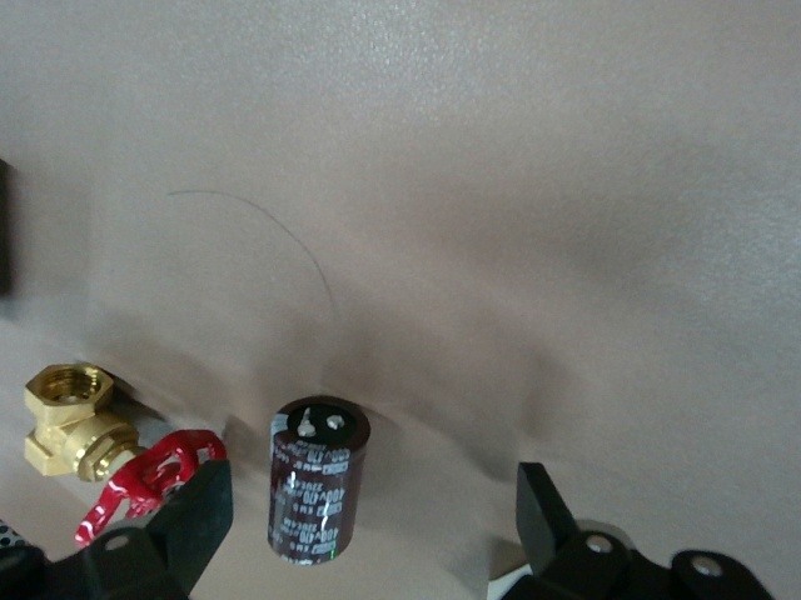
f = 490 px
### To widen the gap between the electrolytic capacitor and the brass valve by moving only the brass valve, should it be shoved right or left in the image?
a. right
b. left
b. left

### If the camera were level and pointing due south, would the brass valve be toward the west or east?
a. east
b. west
a. east

